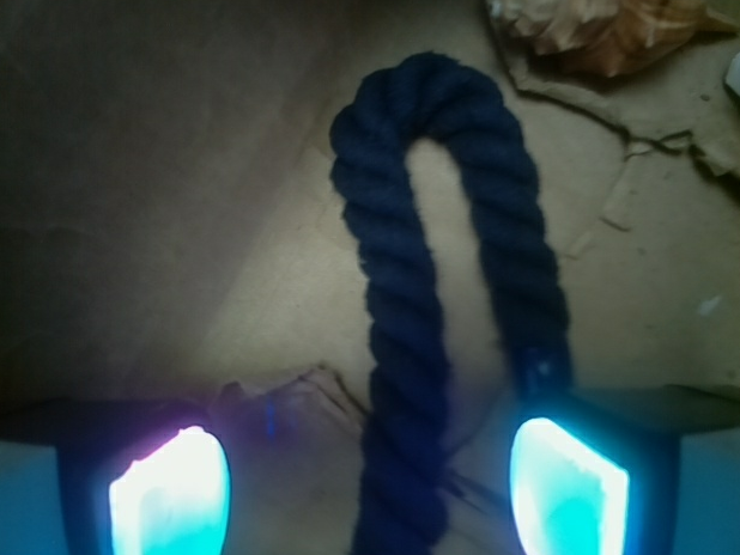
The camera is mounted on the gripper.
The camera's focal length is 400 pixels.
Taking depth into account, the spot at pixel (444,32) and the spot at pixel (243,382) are 4.4 inches apart.
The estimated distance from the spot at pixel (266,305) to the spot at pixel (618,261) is 3.7 inches.
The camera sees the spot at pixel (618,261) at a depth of 4.1 inches.
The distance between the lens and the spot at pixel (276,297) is 4.0 inches.
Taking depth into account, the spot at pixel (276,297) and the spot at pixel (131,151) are 1.8 inches apart.
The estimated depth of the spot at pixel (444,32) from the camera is 4.4 inches.
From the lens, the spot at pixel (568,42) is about 3.5 inches away.
